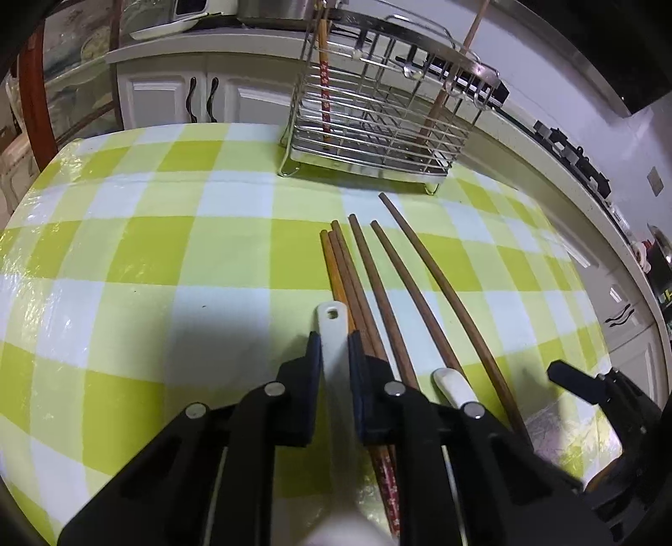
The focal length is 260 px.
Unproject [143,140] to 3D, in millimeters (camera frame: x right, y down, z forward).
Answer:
(-211, -151, 197)

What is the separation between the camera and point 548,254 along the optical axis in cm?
27.5

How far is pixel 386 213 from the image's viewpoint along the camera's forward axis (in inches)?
8.24

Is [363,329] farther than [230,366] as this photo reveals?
Yes

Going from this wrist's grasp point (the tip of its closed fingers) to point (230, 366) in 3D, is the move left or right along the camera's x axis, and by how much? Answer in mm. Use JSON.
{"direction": "left", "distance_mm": 52}

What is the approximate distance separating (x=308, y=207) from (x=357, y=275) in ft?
0.219

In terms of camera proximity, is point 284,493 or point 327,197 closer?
point 284,493

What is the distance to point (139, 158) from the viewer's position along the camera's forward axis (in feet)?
0.592

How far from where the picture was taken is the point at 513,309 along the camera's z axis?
19.1 centimetres

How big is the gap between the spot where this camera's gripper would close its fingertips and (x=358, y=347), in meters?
0.026

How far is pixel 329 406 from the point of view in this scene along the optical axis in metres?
0.109

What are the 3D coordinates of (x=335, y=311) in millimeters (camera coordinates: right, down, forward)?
(0, 17, 130)

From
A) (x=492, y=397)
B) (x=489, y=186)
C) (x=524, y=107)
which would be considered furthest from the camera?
(x=524, y=107)

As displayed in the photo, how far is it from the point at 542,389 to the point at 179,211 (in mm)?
324

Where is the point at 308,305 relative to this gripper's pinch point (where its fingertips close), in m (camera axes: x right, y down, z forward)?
(-0.015, -0.018, 0.016)

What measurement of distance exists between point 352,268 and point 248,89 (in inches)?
18.29

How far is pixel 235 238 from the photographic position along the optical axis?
0.520 ft

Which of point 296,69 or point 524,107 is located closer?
point 296,69

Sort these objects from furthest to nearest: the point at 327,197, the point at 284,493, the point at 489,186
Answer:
the point at 489,186 > the point at 327,197 > the point at 284,493

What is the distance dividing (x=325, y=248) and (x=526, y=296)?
205 millimetres

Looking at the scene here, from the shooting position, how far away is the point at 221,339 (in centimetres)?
12.2

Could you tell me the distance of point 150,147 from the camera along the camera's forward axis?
19.3 centimetres

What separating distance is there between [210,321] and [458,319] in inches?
6.38

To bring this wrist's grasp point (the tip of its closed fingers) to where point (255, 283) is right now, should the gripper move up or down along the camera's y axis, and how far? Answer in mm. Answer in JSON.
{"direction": "up", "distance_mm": 31}

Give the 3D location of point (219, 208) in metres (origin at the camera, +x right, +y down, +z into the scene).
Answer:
(-0.083, -0.049, 0.169)

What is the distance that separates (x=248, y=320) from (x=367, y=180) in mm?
168

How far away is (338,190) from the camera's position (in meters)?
0.212
